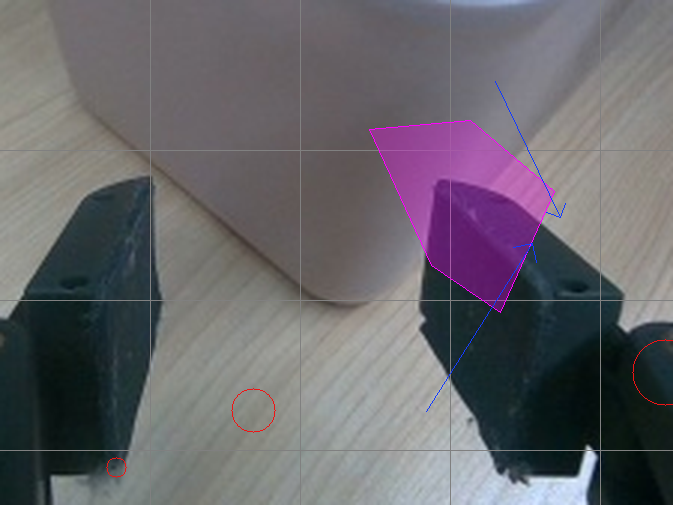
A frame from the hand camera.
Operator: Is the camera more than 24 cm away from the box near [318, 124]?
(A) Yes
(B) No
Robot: B
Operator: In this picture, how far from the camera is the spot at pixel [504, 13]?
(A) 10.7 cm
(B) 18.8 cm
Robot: A
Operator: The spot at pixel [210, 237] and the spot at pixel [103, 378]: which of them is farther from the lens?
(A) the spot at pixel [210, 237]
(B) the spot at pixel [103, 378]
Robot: A
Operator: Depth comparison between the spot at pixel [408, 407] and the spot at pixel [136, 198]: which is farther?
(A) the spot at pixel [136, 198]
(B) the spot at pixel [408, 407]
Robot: B
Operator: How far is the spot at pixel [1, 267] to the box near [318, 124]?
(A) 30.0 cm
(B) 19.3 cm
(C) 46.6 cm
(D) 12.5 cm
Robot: D
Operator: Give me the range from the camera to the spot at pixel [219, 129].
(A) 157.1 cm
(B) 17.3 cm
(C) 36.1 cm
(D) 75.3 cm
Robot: B
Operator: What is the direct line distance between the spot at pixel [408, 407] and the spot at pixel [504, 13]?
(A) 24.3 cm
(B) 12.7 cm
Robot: B
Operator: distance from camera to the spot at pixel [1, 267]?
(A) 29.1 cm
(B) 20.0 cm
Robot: B
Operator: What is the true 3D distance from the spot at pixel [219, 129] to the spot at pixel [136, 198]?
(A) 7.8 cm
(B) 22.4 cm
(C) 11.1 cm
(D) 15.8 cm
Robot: A
